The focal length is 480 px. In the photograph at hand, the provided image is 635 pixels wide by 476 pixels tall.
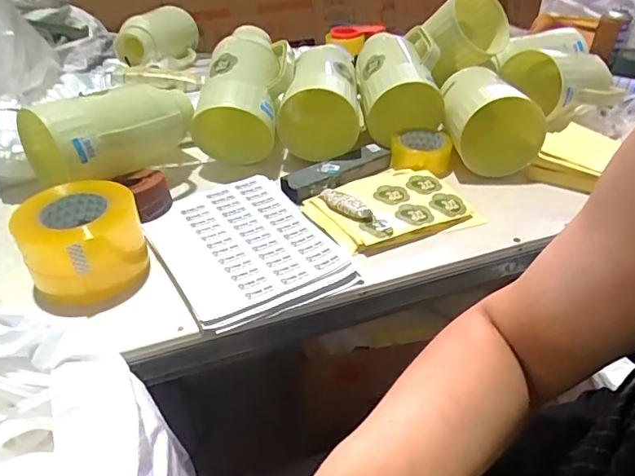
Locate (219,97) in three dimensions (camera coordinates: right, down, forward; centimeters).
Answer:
(-15.4, -22.1, 75.7)

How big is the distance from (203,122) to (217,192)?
124 millimetres

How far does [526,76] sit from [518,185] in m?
0.298

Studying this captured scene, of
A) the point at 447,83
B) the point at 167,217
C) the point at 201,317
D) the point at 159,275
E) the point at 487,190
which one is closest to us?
the point at 201,317

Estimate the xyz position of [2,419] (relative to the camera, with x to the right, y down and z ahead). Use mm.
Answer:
(-271, 156, 413)

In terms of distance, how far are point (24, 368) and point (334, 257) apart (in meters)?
0.354

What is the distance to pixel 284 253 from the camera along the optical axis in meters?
0.632

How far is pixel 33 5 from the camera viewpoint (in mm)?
2245

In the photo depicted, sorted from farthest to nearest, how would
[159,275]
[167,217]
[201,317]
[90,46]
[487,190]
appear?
[90,46] > [487,190] > [167,217] > [159,275] > [201,317]

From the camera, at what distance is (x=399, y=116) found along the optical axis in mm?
859

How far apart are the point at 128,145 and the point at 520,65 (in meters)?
0.735

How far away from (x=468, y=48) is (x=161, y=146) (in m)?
0.586

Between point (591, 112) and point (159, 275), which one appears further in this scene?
point (591, 112)

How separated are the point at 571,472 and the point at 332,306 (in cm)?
30.3

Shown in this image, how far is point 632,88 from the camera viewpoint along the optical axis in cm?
98.8

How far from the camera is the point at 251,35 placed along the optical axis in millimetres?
857

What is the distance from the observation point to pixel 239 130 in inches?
33.66

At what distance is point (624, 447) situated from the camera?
1.177ft

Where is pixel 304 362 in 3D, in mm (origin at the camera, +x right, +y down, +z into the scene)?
(-23, 220, 852)

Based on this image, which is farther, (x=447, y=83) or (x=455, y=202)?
(x=447, y=83)

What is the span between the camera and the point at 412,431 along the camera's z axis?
306 millimetres

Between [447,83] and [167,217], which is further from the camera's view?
[447,83]

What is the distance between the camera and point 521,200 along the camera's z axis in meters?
0.754
